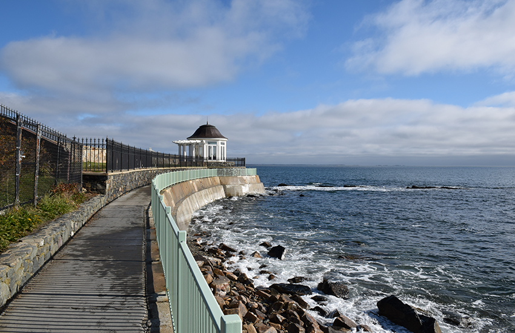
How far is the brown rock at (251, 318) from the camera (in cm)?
679.3
